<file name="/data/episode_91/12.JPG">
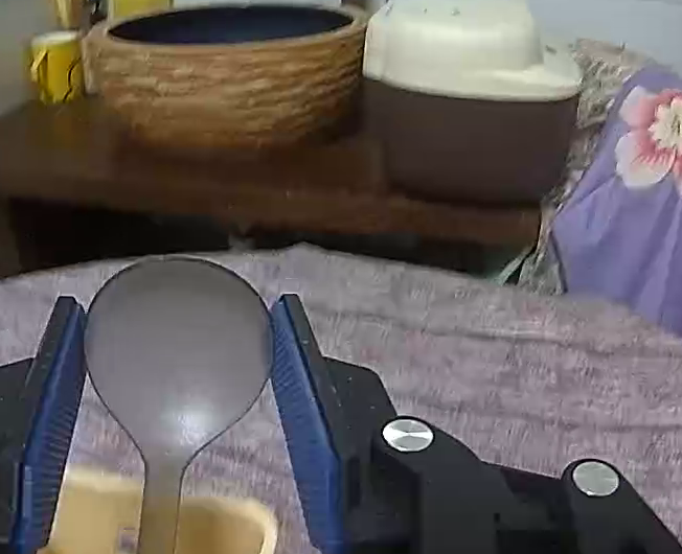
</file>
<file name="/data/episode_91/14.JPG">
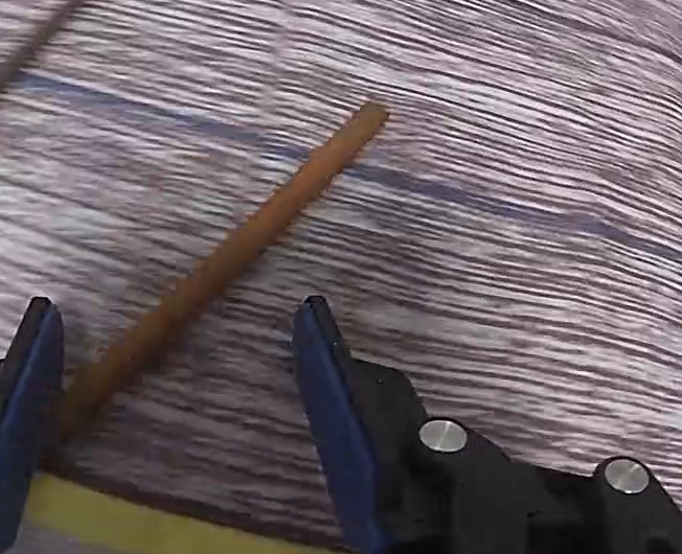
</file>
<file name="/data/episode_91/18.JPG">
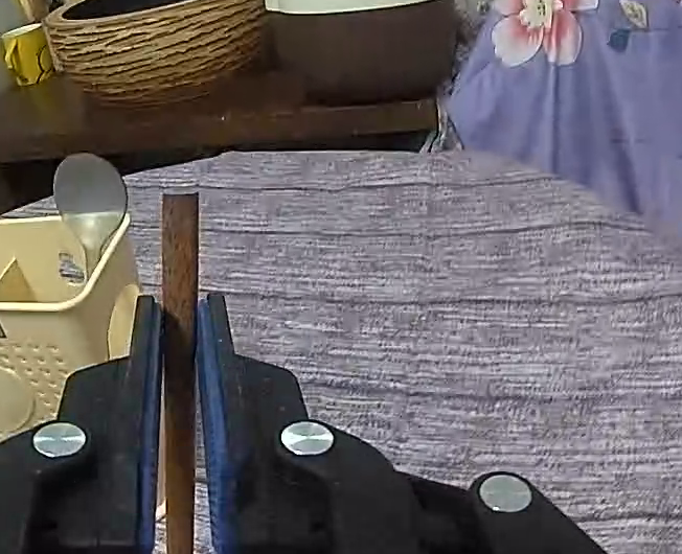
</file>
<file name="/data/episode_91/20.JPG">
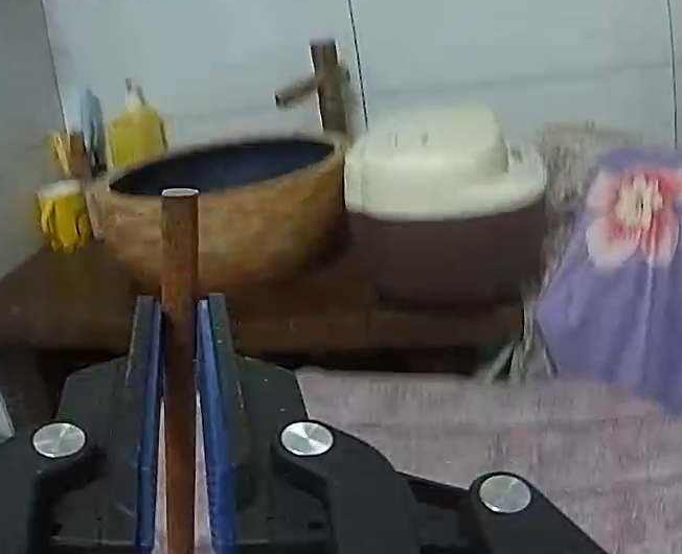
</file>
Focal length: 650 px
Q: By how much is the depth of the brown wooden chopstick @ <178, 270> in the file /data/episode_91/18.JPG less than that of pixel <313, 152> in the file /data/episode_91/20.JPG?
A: 85.9 cm.
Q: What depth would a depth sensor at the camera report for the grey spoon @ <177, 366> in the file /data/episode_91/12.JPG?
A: 11.4 cm.
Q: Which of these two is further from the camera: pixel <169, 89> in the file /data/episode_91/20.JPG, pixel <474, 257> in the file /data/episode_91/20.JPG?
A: Pixel <169, 89> in the file /data/episode_91/20.JPG.
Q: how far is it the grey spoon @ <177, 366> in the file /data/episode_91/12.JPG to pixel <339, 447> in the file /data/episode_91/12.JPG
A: 4.2 cm.
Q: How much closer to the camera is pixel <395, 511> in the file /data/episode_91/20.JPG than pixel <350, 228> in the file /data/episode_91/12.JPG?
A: 59.7 cm.
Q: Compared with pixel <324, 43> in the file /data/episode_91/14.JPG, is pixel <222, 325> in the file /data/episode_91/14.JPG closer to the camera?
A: Yes.
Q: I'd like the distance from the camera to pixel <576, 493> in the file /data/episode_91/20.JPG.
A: 42.8 cm.
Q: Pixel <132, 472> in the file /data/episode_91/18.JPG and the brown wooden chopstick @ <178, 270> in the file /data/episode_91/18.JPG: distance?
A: 4.7 cm.
